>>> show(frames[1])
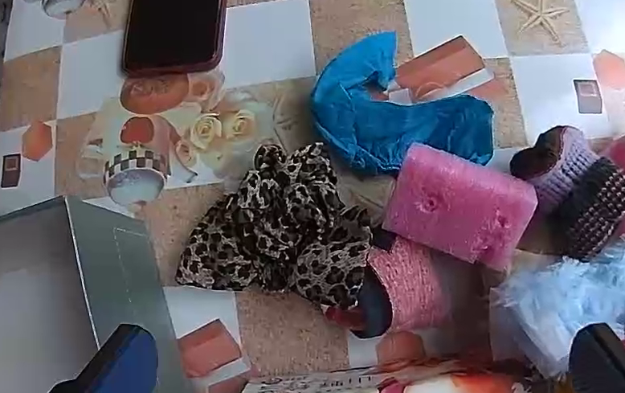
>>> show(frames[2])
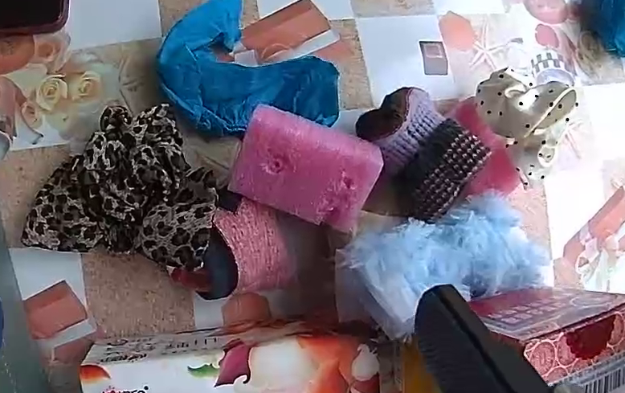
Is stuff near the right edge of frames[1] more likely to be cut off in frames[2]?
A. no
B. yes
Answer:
A.
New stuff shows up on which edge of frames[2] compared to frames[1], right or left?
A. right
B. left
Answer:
A.
